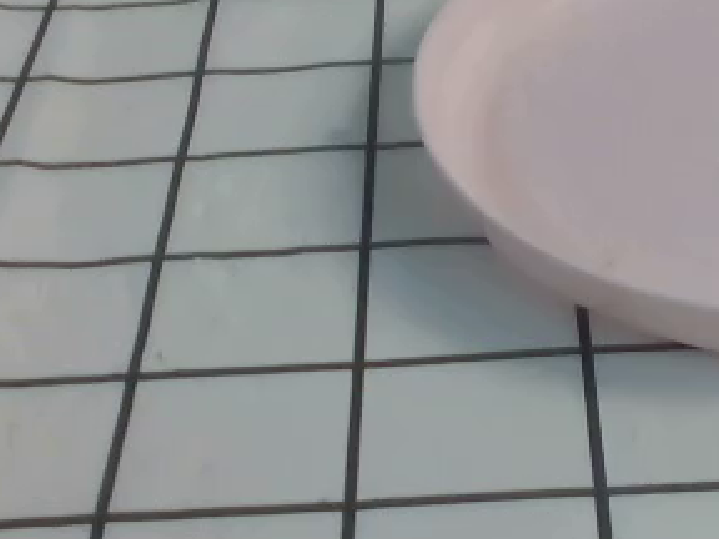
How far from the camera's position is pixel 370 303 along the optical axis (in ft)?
1.092

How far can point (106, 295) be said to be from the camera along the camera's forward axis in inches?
13.64

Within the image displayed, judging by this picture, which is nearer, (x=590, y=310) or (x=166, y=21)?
(x=590, y=310)

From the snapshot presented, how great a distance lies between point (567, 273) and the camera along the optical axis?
0.307 m

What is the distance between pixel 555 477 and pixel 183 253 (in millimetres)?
113

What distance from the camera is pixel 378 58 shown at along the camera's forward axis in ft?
1.348

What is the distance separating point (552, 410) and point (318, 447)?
1.88 inches

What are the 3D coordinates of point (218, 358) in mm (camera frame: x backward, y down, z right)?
(-325, 19, -30)

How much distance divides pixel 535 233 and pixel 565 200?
15mm

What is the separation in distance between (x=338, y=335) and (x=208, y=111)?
10.0 centimetres

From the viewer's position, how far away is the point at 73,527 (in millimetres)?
293

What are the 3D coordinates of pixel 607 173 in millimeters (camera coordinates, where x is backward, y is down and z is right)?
(-355, -23, 59)

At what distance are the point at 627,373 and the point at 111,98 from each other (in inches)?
6.81

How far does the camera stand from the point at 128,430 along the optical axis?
312mm

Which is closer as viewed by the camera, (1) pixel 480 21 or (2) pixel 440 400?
(2) pixel 440 400

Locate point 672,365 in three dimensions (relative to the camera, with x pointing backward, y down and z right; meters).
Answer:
(-0.306, 0.020, 0.064)

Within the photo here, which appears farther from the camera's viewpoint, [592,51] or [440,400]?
[592,51]

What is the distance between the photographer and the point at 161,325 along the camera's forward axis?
1.101 ft

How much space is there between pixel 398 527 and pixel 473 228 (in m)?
0.090

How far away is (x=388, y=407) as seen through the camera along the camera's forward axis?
0.308 m

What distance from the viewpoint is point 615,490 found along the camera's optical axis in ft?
0.928
